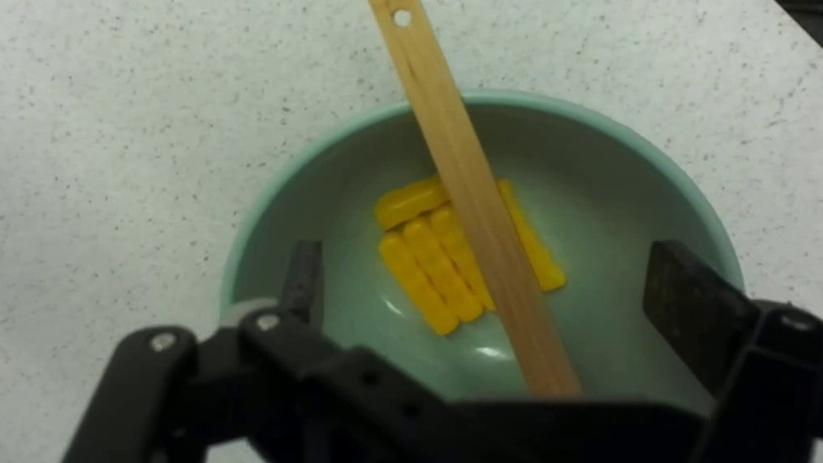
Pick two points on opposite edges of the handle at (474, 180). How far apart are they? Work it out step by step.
Physical size ≈ 1.2 cm
Edges: (448, 192), (491, 173)
Apparent size = √((491 - 448)² + (192 - 173)²) = 47 px
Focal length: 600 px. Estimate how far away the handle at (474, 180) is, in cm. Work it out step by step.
Depth = focal length · physical size / apparent size = 600 · 1.2 / 47 = 15.3 cm
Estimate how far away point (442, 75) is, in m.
0.152
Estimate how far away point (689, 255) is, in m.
0.143
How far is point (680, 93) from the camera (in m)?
0.239
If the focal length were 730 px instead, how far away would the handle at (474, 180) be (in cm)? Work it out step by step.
Depth = focal length · physical size / apparent size = 730 · 1.2 / 47 = 18.6 cm
